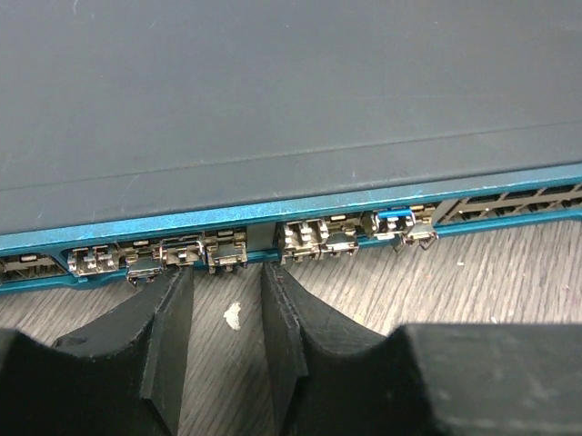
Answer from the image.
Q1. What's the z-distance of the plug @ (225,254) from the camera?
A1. about 5.2 inches

